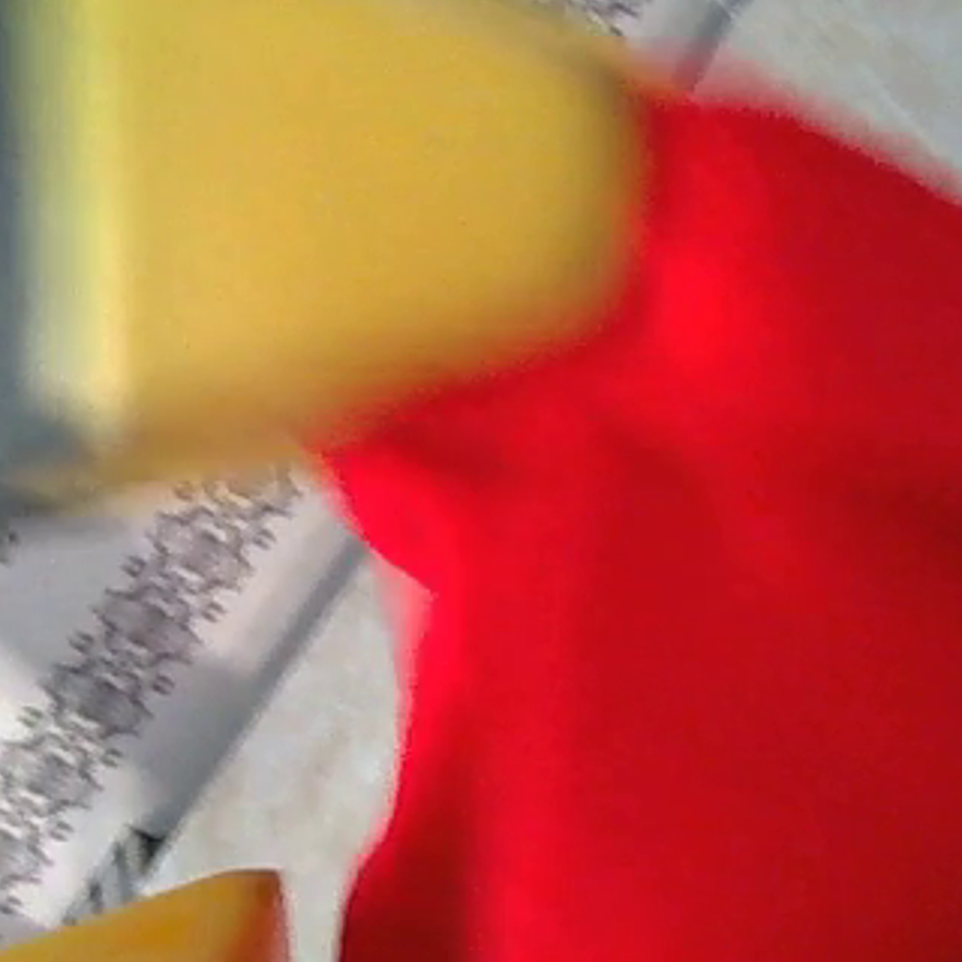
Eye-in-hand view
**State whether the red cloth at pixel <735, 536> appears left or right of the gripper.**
Right, judging by the image.

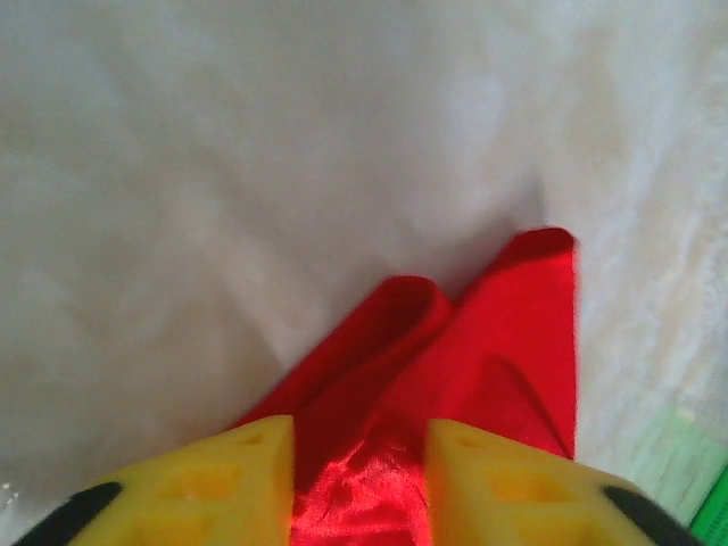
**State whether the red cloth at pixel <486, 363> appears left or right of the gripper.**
Right, judging by the image.

